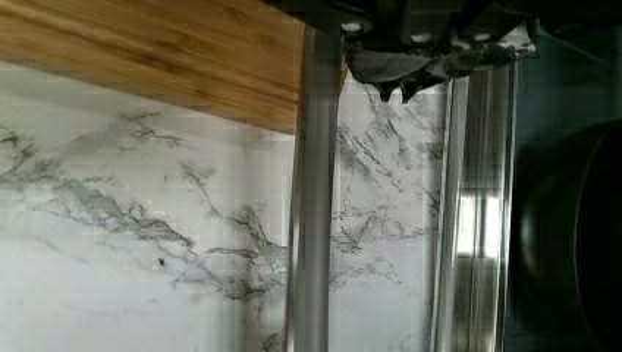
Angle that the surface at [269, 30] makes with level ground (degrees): 0
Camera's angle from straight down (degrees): 31
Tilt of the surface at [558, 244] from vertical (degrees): 17
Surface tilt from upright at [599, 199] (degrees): 72
